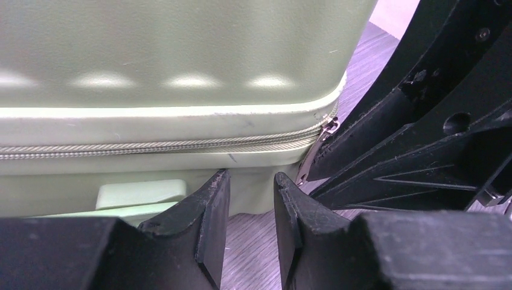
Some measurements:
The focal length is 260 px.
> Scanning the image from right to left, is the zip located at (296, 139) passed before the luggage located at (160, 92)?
yes
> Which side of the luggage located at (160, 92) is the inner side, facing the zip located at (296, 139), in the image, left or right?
right
